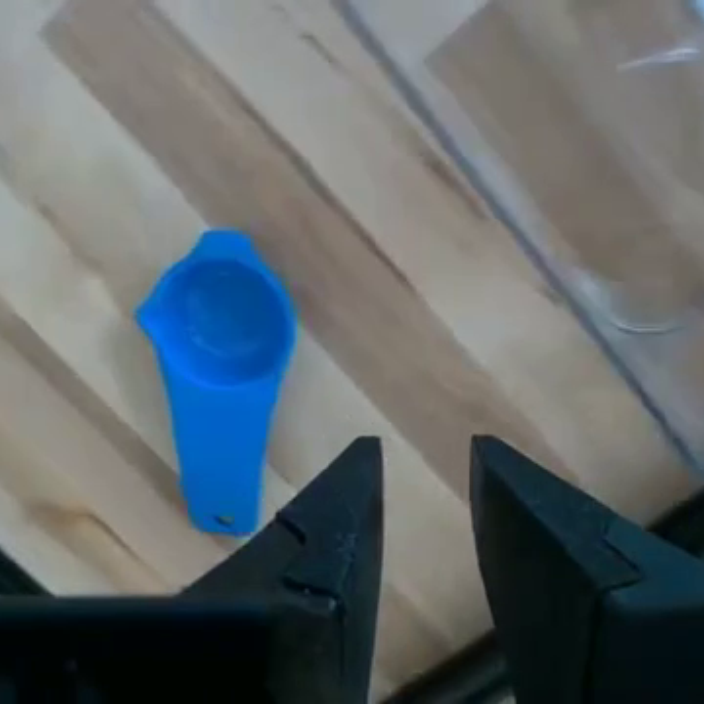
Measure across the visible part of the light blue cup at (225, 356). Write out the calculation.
Real size ≈ 10.0 cm
Endpoints: (195, 245), (261, 486)
Size in the image = √((261 − 195)² + (486 − 245)²) = 250 px
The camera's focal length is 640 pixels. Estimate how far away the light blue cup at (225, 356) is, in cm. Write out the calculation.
Distance = focal length × real size / size in the image = 640 × 10.0 / 250 = 25.6 cm
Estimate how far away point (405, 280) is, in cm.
24.8
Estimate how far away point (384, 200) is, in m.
0.240
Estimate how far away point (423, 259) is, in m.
0.245
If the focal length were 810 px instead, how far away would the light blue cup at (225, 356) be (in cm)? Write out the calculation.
Distance = focal length × real size / size in the image = 810 × 10.0 / 250 = 32.4 cm
